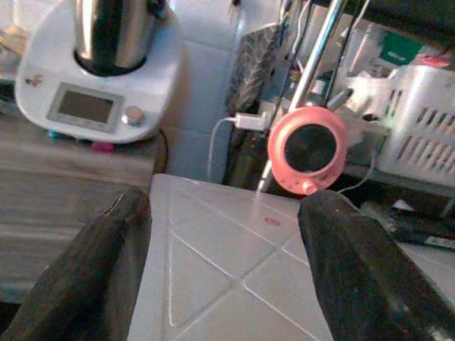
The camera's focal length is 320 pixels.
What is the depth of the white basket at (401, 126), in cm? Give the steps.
Actual size: about 19.7 cm
Edges: (401, 67), (401, 175)
Size in the image = 175 - 67 = 108 px
Depth = focal length * actual size / size in the image = 320 * 19.7 / 108 = 58.4 cm
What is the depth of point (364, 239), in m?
0.07
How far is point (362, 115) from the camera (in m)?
0.65
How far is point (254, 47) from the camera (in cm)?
71.0
